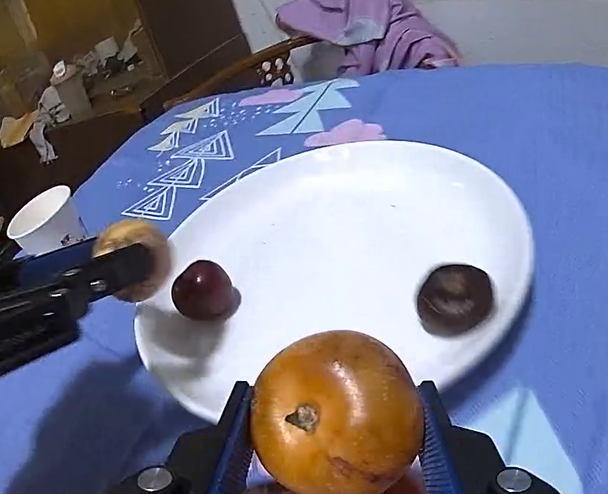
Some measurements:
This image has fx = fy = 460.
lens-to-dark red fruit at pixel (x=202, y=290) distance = 281 mm
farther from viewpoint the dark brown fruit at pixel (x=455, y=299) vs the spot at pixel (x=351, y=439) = The dark brown fruit at pixel (x=455, y=299)
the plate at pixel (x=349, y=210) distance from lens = 352 mm
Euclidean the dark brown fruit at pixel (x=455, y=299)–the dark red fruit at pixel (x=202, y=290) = 152 mm
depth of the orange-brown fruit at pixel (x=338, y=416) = 98 mm
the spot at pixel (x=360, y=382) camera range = 101 mm
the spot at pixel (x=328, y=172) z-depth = 375 mm
